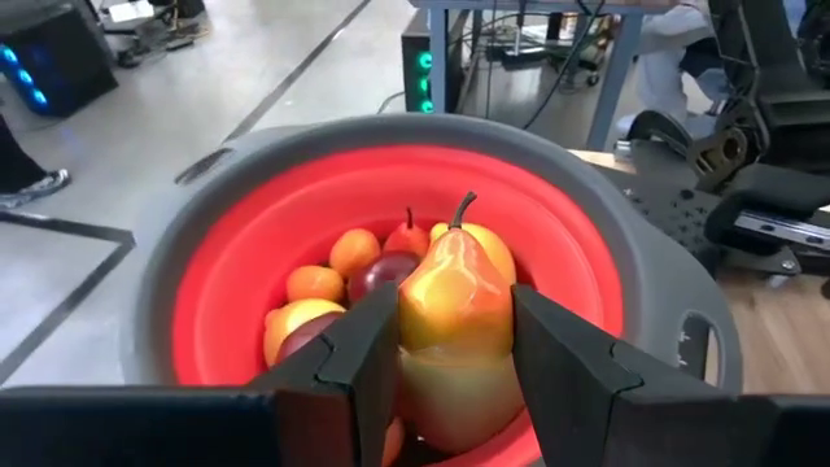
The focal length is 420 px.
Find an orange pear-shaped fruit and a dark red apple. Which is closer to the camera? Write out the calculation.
Orange pear-shaped fruit: pixel (454, 293), depth ≈ 9.6 cm
Dark red apple: pixel (393, 266), depth ≈ 19.3 cm
Comparison: 9.6 < 19.3
Closer to the camera: orange pear-shaped fruit
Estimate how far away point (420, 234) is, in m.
0.222
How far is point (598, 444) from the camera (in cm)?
6.3
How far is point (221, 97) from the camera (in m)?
2.542
